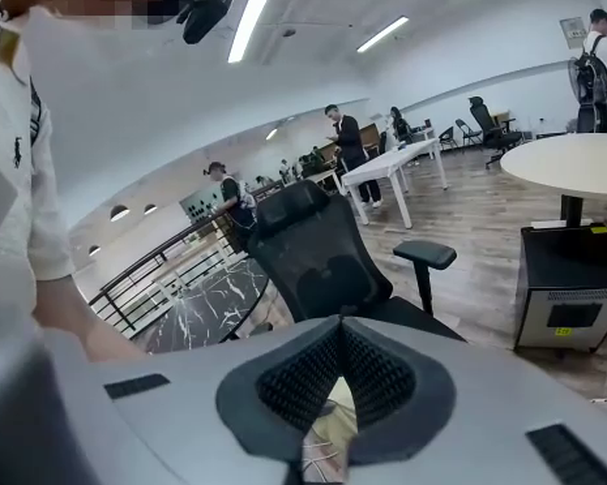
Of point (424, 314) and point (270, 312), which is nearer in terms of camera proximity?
point (424, 314)

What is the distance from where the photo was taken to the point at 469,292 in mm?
1091

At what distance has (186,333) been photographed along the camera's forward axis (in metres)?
0.956

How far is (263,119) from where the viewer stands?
12.443ft

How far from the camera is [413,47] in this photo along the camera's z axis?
10.238ft

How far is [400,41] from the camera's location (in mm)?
3224

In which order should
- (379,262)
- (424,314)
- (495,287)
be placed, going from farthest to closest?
(379,262), (495,287), (424,314)

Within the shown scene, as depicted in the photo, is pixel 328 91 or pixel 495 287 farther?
pixel 328 91

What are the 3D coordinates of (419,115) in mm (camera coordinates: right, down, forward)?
(3327, -3740, 4357)

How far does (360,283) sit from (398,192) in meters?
1.571

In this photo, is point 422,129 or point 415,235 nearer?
point 415,235

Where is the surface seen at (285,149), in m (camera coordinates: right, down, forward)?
(-0.673, -3.041, 6.031)

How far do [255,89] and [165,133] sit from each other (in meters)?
2.086

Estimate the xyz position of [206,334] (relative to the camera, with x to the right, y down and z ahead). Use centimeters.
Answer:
(-46.0, 43.4, 87.2)

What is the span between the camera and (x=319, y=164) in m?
4.615

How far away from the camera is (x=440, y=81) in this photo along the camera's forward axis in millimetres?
3243

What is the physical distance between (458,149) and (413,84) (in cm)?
230.3

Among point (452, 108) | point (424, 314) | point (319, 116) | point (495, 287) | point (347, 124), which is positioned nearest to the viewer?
point (424, 314)

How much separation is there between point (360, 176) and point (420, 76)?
4.518 meters

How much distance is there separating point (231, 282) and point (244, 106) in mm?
3970

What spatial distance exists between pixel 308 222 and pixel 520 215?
7.066 feet

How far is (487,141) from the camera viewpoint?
2110mm

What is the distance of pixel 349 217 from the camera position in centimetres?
94.3
